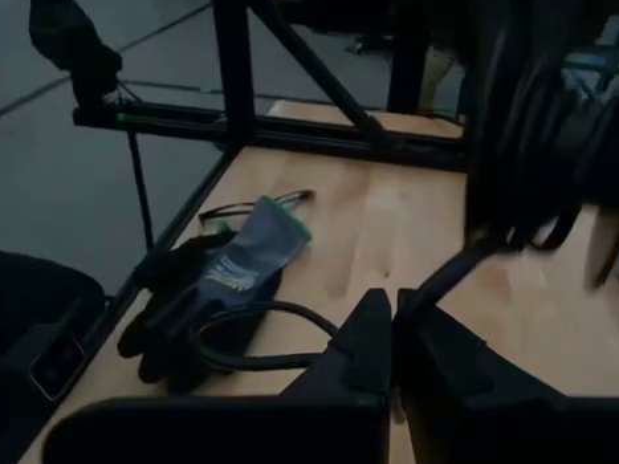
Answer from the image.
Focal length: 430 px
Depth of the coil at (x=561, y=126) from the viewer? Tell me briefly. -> I'd say 9.0 cm.
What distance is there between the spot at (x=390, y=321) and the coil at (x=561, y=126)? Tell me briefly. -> ~5.8 cm
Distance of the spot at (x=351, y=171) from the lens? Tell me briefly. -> It's roughly 61.5 cm from the lens.
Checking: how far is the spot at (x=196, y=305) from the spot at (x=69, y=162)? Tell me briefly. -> About 200.2 cm.
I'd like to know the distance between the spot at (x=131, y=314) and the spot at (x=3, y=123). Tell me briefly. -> The distance is about 245.0 cm.
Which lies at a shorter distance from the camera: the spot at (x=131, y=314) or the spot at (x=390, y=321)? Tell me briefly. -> That's the spot at (x=390, y=321).
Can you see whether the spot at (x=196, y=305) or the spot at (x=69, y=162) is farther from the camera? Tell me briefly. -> The more distant is the spot at (x=69, y=162).
